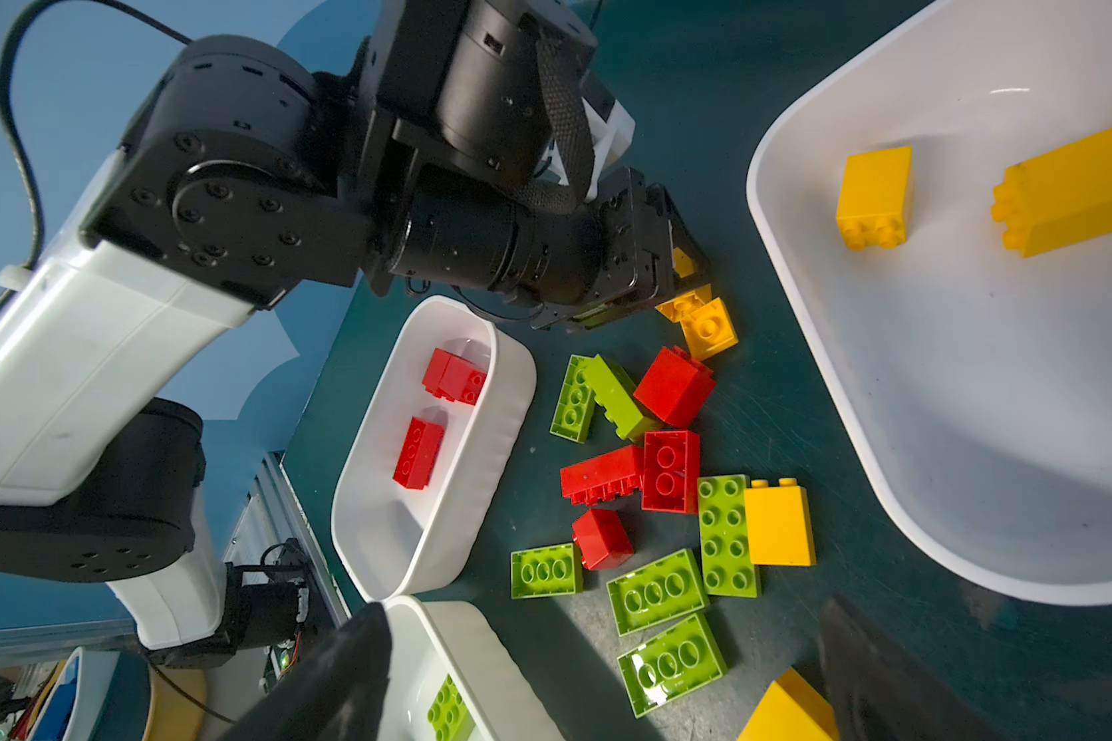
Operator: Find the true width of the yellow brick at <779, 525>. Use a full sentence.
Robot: To grasp the yellow brick at <779, 525>, the gripper must open about 3.3 cm.
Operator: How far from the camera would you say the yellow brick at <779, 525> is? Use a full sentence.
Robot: The z-distance from the camera to the yellow brick at <779, 525> is 24.7 cm.
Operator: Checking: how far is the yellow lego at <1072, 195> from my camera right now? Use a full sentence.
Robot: Along the camera's viewing axis, the yellow lego at <1072, 195> is 19.8 cm out.
